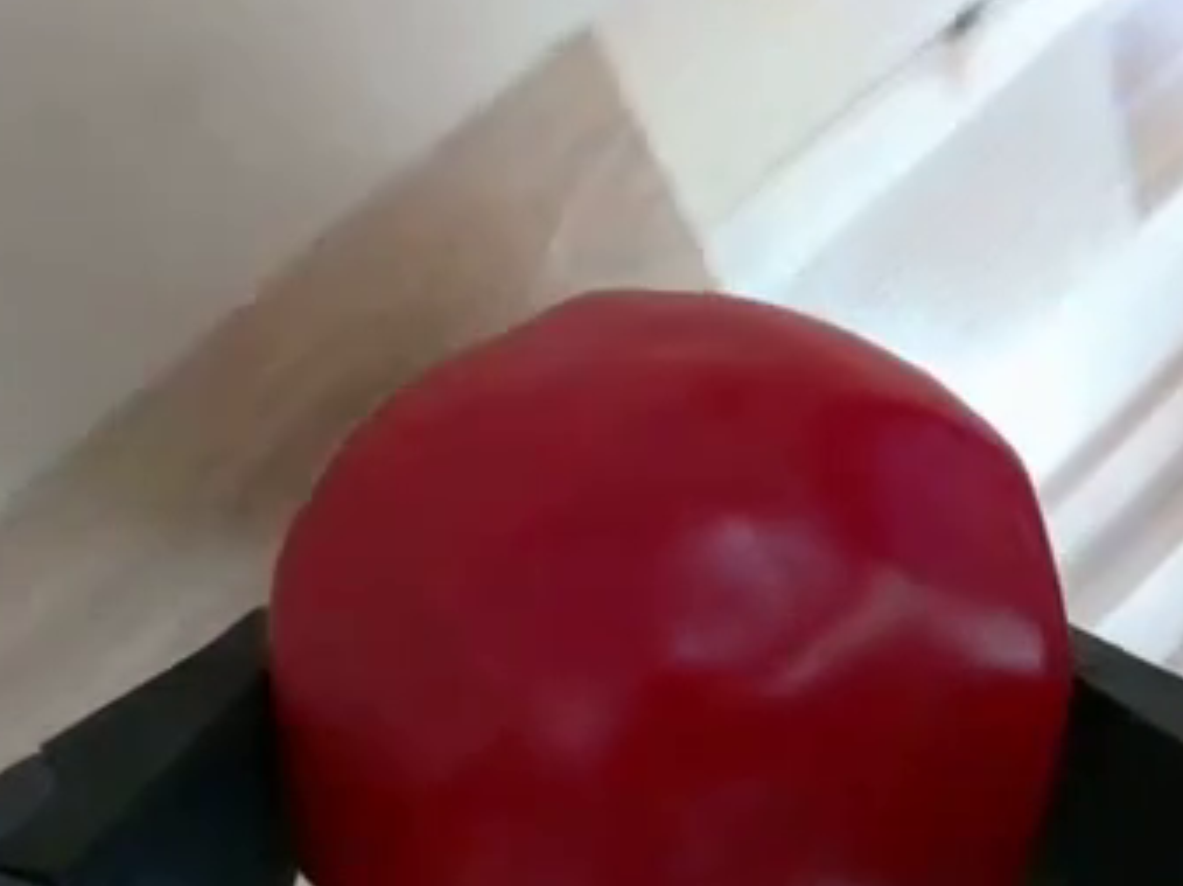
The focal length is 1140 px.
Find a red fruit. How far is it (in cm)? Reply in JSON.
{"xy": [670, 614], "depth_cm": 6.9}
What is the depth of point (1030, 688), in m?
0.078
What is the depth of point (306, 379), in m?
0.120
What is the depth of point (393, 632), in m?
0.075
